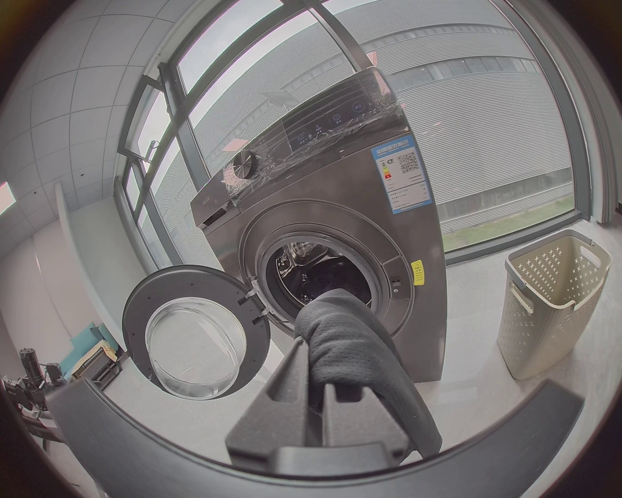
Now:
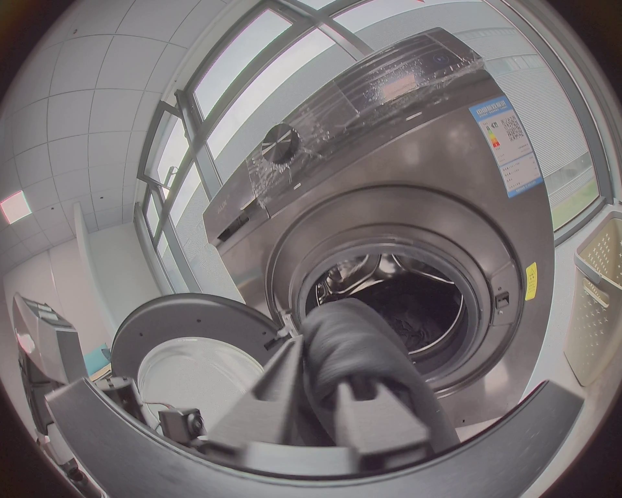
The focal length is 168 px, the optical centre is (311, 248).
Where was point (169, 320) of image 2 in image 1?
[170, 285]
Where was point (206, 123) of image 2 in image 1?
[189, 98]
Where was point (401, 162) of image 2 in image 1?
[320, 186]
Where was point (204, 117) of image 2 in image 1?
[187, 91]
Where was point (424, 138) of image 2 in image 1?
[336, 171]
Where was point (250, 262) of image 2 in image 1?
[228, 242]
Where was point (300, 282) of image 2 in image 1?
[261, 256]
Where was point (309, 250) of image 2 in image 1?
[267, 236]
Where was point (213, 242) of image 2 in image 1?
[200, 225]
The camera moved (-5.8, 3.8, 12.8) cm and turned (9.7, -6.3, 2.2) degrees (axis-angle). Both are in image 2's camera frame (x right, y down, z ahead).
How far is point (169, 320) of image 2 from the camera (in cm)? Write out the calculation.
Same point in image 1: (170, 285)
Lens distortion: too large to triangulate
Depth by eye ≈ 23.8 cm
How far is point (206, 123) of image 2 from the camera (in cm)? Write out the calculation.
Same point in image 1: (189, 98)
Lens distortion: too large to triangulate
Depth by eye ≈ 124.0 cm
